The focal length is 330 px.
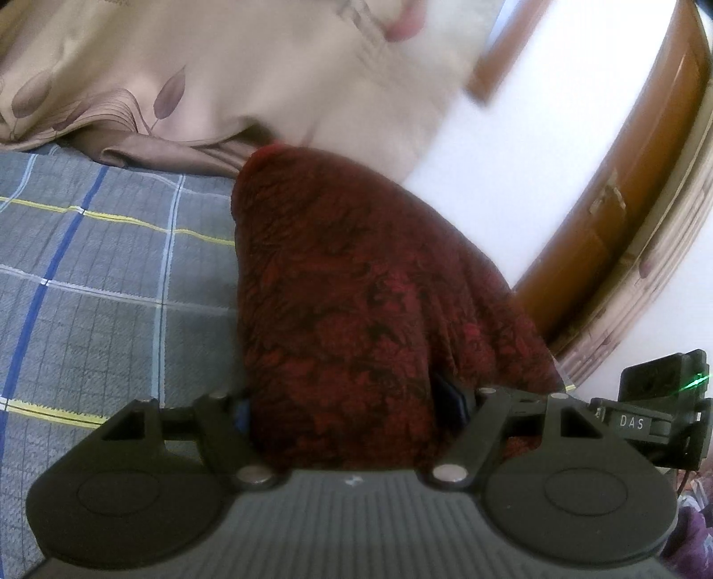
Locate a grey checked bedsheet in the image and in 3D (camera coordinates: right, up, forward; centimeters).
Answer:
(103,267), at (-18.8, 2.0, 19.4)

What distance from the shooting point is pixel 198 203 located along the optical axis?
33.0 cm

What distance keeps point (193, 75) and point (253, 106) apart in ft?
0.360

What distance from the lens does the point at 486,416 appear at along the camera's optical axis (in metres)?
0.080

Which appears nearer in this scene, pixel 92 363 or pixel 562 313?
pixel 92 363

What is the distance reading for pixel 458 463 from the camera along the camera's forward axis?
6.2cm

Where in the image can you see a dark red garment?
(357,285)

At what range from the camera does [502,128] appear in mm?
577

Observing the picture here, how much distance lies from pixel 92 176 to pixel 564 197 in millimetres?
989

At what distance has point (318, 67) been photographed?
1.126 ft

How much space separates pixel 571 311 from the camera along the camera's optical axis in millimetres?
1085

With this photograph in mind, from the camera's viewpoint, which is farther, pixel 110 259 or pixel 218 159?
pixel 218 159

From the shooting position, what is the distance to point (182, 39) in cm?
30.4

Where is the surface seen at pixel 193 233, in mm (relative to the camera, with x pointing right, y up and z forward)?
(-154, 58, 285)

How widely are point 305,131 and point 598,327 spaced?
1190 mm

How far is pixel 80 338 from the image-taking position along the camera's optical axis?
145 mm

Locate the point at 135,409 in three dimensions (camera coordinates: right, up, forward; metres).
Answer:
(-0.065, -0.034, 0.078)

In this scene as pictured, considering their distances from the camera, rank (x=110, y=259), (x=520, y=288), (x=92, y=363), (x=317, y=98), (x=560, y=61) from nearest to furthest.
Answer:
(x=92, y=363), (x=110, y=259), (x=317, y=98), (x=560, y=61), (x=520, y=288)

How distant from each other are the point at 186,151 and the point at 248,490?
43.3 centimetres
